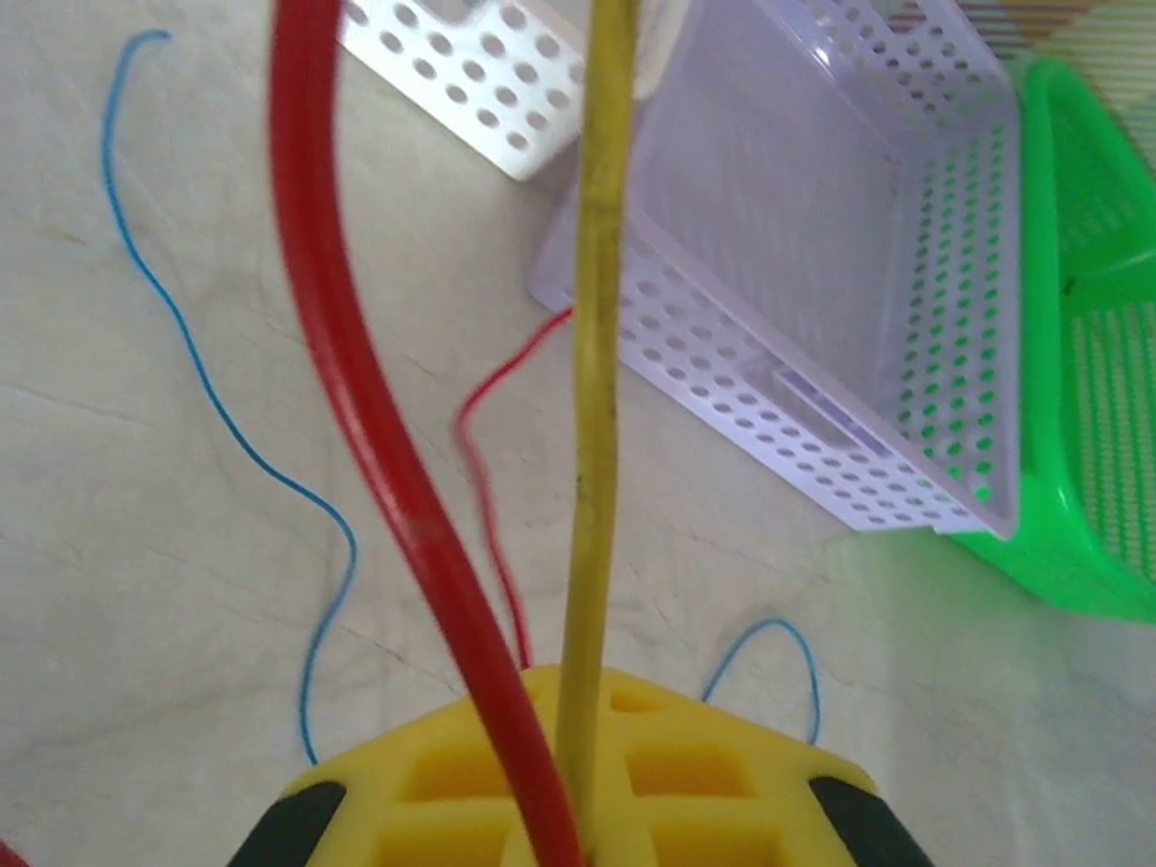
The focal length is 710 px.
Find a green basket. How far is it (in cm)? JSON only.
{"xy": [1084, 398], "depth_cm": 57.9}
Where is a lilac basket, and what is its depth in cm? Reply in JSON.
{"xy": [867, 271], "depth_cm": 46.3}
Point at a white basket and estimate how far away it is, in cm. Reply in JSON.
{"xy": [461, 82], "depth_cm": 26.9}
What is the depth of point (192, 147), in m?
0.236
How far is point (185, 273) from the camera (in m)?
0.226
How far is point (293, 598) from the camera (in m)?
0.223
